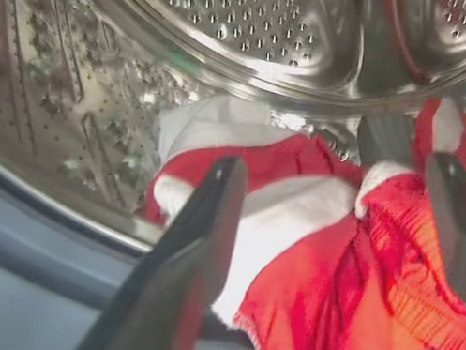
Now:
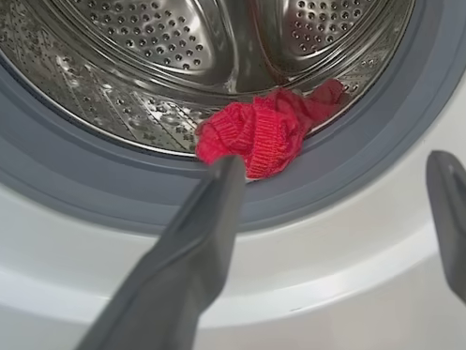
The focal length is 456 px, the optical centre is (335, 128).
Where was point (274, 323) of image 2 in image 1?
out of view
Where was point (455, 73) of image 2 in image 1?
out of view
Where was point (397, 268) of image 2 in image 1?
out of view
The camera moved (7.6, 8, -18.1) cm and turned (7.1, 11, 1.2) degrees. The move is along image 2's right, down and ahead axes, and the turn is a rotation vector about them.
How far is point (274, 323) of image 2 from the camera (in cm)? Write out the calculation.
Same point in image 1: out of view, so can't triangulate
Depth ≈ 36.6 cm
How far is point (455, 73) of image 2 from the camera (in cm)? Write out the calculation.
Same point in image 1: out of view, so can't triangulate
Depth ≈ 28.8 cm
